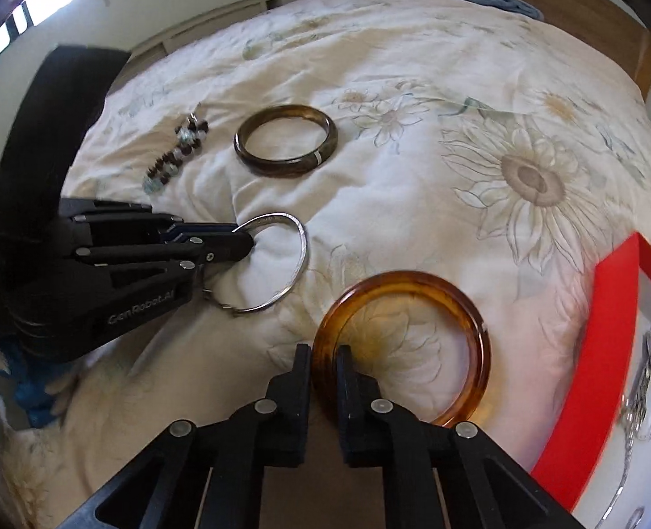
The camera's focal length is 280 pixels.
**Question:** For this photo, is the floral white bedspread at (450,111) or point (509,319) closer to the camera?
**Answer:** Point (509,319)

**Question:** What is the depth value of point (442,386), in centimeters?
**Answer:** 9.5 cm

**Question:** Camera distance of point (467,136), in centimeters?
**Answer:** 15.5 cm

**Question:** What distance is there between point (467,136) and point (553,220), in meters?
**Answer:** 0.079 m

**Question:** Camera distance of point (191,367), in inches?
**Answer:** 4.4 in

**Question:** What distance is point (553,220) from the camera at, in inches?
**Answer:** 4.6 in

